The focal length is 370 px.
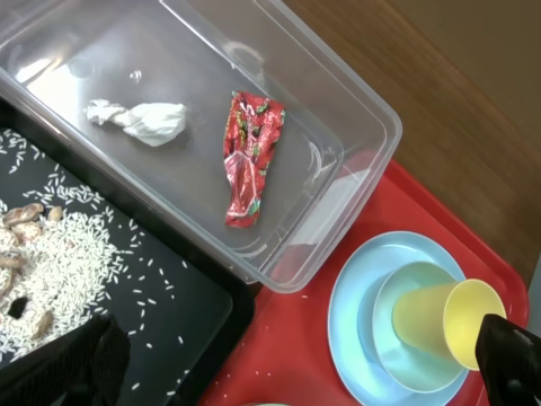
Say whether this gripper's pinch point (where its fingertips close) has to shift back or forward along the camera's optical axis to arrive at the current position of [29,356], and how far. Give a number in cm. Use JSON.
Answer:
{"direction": "back", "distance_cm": 2.1}

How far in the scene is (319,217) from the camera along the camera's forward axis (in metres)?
0.318

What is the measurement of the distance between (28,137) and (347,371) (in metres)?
0.347

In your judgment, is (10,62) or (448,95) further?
(448,95)

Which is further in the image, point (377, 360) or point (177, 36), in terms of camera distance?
point (177, 36)

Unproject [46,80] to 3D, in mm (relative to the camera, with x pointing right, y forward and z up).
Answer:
(-190, 328, 104)

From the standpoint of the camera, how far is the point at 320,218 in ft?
1.025

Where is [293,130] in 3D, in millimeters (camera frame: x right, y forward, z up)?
(25, 388, 77)

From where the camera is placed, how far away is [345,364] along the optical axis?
13.71 inches

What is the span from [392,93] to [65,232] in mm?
385

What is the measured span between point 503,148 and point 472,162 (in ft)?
0.227

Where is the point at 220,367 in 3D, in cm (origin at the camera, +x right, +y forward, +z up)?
(-3.9, 29.5, -13.1)

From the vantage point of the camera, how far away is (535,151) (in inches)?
20.16

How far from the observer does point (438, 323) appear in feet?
0.964

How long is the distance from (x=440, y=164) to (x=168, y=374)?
38.3 centimetres

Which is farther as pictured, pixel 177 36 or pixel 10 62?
pixel 177 36

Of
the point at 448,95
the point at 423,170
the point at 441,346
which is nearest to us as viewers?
the point at 441,346

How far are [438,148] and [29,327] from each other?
460 mm

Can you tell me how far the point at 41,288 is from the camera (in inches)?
11.47

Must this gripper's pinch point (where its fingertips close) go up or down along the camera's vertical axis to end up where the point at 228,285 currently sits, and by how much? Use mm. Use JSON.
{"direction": "down", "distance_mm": 39}

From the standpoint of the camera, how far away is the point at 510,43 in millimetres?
444

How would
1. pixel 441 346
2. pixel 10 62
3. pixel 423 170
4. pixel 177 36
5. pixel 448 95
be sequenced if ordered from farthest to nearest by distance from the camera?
pixel 448 95 > pixel 423 170 > pixel 177 36 > pixel 10 62 > pixel 441 346

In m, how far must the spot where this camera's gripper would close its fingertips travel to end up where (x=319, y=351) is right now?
0.278

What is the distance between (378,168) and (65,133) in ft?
0.731

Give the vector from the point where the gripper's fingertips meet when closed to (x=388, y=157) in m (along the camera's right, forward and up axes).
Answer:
(0.091, 0.203, 0.072)

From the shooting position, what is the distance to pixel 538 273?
454 mm

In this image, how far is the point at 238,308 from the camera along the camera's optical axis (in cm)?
32.6
